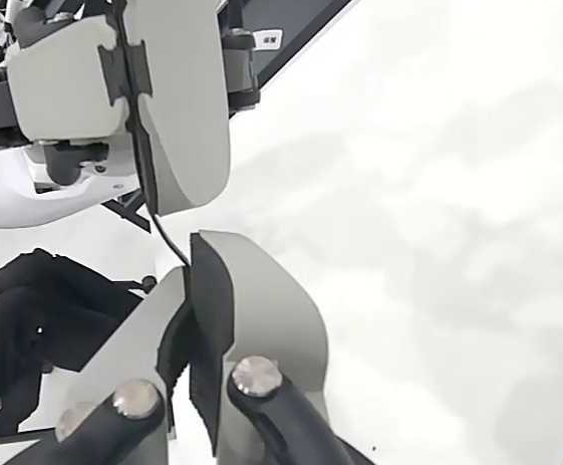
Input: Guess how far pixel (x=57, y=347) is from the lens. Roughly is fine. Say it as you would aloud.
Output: Eighty-eight centimetres.
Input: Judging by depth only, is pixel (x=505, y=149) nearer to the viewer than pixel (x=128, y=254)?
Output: Yes.
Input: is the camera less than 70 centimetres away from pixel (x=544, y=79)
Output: Yes.
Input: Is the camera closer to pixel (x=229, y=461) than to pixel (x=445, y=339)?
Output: Yes.
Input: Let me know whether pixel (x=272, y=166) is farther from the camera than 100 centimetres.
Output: No.
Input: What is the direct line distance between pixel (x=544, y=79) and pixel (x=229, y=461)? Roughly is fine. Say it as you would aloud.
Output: Thirty-three centimetres.
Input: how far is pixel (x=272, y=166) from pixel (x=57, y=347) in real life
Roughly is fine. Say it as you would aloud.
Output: Sixty-seven centimetres.
